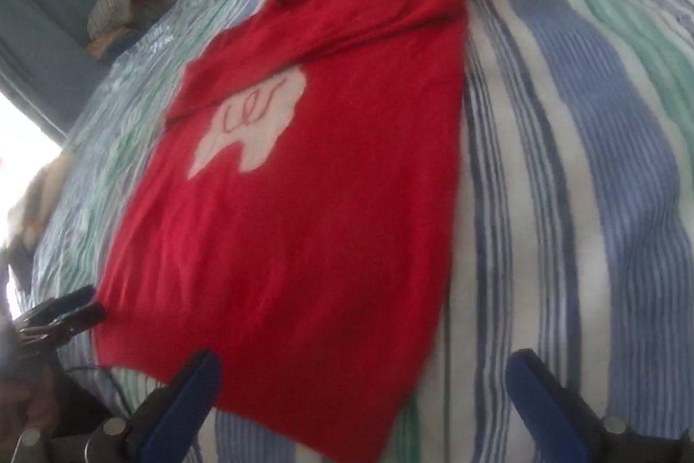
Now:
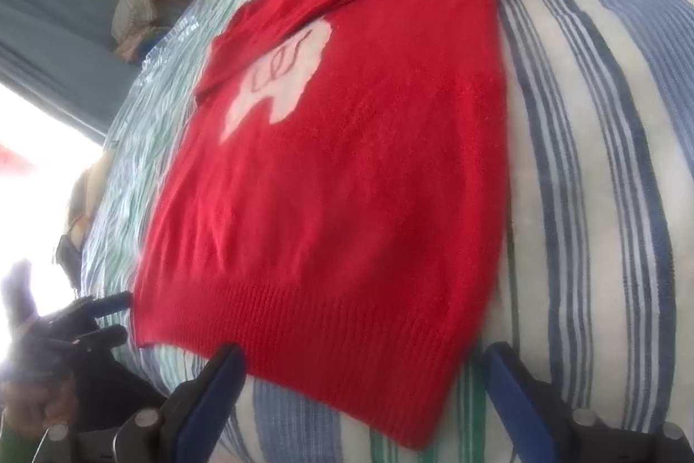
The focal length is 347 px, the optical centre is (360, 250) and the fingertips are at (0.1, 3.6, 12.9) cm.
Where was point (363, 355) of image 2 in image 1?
[318, 396]
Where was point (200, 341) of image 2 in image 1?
[163, 370]
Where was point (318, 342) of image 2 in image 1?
[278, 381]
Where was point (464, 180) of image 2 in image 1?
[413, 259]
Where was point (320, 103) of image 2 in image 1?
[289, 161]
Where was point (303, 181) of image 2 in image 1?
[269, 236]
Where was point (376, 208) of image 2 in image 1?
[334, 273]
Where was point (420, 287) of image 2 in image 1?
[369, 344]
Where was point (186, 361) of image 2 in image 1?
[147, 385]
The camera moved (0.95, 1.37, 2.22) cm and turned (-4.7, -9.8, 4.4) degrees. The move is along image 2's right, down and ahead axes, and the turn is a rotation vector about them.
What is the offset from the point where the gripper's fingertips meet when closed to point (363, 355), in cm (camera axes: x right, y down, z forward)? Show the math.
Same point in image 1: (318, 396)
Lens distortion: too large to triangulate
Depth ≈ 12.1 cm
Right of the camera = (x − centre x) × depth ÷ focal length = (363 − 360) × 12.1 ÷ 347 = 0.1 cm
Down from the camera = (y − centre y) × depth ÷ focal length = (355 − 250) × 12.1 ÷ 347 = 3.7 cm
From the fingertips = (right, down, depth) − fingertips = (0.1, 3.7, 12.1) − (0.1, 3.6, 12.9) = (0.0, 0.1, -0.8) cm
Would closing now pinch that exact spot? yes
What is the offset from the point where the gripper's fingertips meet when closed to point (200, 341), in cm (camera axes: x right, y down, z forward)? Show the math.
Same point in image 1: (163, 370)
Lens distortion: too large to triangulate
Depth ≈ 17.4 cm
Right of the camera ≈ -8.9 cm
Down from the camera ≈ 5.1 cm
From the fingertips = (right, down, depth) − fingertips = (-8.9, 5.1, 17.4) − (0.1, 3.6, 12.9) = (-9.0, 1.5, 4.5) cm
Would closing now pinch that exact spot? no
